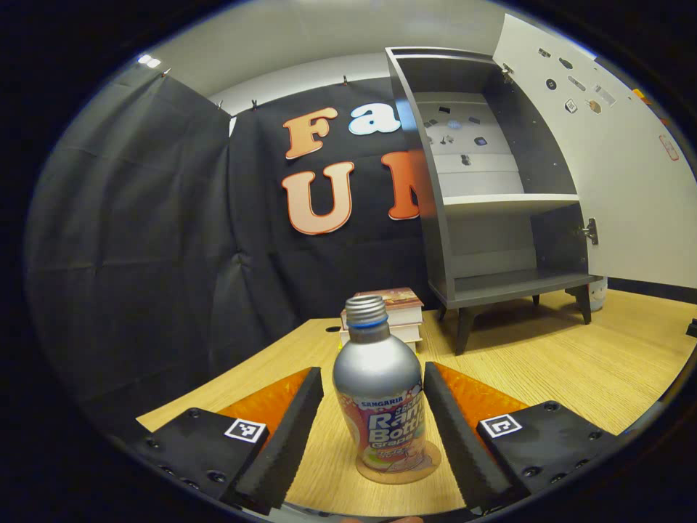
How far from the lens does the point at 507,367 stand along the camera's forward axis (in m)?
0.298

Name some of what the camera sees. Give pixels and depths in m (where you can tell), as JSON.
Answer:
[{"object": "round coaster", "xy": [430, 465]}, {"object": "silver bottle", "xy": [379, 396], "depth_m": 0.101}, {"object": "grey cabinet", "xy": [486, 218]}]

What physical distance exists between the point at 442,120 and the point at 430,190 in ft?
1.572

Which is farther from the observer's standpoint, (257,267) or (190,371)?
(257,267)

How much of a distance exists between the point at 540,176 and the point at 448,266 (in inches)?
18.36

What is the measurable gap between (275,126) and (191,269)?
857mm

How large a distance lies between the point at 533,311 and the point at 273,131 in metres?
1.363

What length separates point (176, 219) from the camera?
2.186 feet

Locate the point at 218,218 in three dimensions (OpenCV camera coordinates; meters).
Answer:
(-0.575, -0.213, 0.889)

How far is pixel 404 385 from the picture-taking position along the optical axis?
104 millimetres

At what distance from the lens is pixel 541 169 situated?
431mm

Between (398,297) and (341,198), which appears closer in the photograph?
(398,297)

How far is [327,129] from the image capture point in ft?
2.862

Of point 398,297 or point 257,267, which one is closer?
point 398,297

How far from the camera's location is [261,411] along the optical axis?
0.085 meters

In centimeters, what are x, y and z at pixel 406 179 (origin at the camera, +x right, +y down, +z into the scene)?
(20.7, -34.2, 78.6)

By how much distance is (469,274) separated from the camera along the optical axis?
62.4cm

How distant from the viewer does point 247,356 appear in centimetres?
84.6
